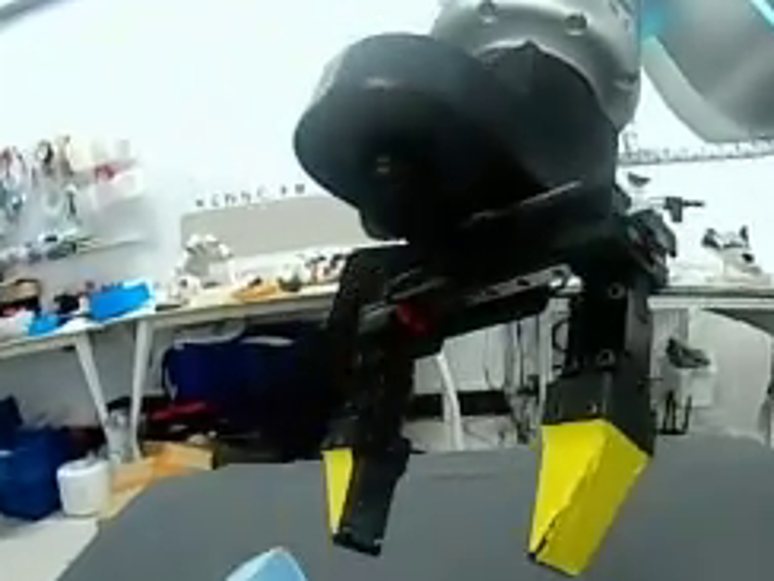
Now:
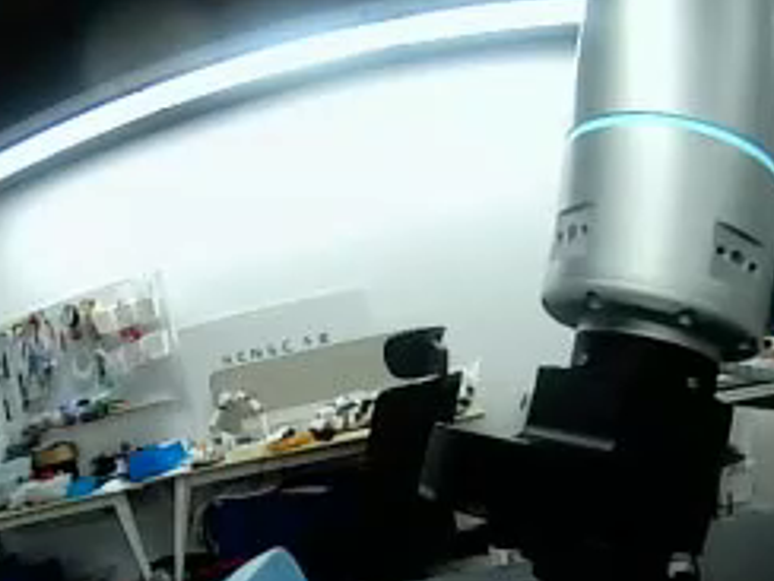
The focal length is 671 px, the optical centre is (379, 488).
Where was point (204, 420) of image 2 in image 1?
[171, 262]
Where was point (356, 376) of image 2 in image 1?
[328, 230]
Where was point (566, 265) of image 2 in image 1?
moved
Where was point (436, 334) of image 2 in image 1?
hidden
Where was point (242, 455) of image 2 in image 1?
[207, 300]
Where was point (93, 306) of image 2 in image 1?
[68, 142]
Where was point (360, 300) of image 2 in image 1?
hidden
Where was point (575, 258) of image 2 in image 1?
moved
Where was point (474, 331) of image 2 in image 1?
hidden
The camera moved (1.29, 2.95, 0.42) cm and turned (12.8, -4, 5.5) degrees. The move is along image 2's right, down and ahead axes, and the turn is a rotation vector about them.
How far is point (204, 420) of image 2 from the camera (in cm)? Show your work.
In image 1: (171, 262)
Lens distortion: too large to triangulate
Depth by eye ≈ 315.4 cm
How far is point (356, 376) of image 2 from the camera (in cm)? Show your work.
In image 1: (328, 230)
Lens distortion: too large to triangulate
Depth by eye ≈ 302.2 cm
